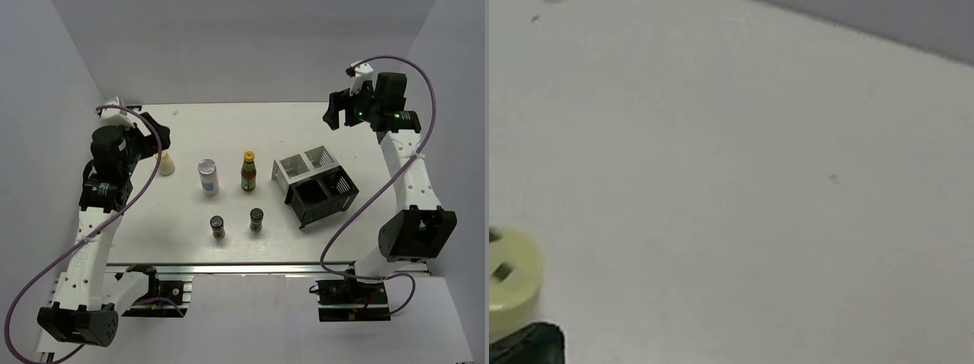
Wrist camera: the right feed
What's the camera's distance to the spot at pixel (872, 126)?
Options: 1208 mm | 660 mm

660 mm

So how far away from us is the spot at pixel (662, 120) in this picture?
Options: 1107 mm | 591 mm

591 mm

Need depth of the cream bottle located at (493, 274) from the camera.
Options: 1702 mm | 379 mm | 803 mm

379 mm

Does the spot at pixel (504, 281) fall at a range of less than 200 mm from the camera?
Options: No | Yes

No

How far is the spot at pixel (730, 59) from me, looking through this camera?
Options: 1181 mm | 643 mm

643 mm

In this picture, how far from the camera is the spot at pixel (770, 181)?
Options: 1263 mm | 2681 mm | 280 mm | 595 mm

595 mm

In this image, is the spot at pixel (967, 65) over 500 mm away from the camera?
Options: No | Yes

Yes

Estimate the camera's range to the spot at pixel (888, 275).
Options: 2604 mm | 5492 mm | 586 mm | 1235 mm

586 mm

